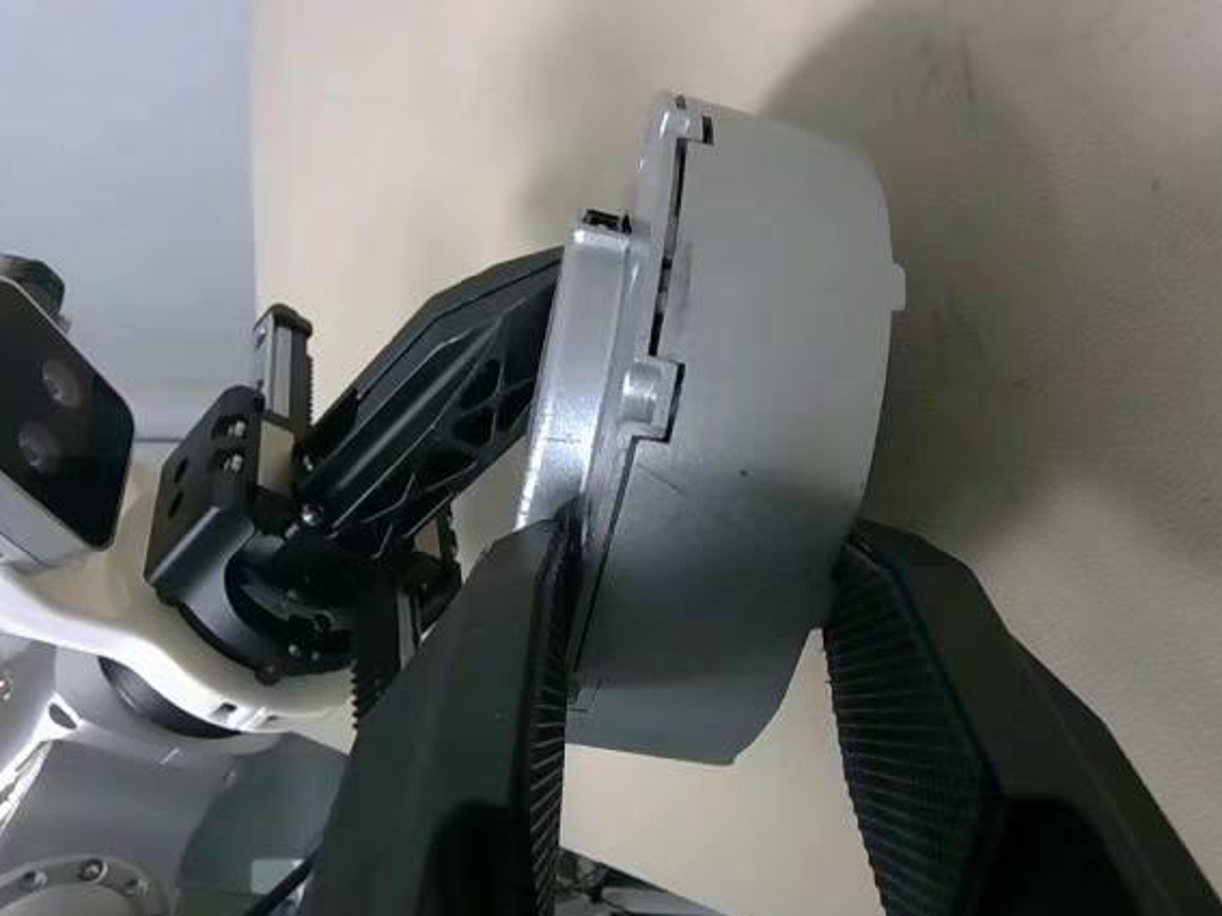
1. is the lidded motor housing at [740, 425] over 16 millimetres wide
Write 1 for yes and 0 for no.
1
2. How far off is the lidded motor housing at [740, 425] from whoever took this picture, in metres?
0.081 metres.
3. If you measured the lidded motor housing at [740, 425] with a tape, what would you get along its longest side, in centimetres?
7.3 centimetres.
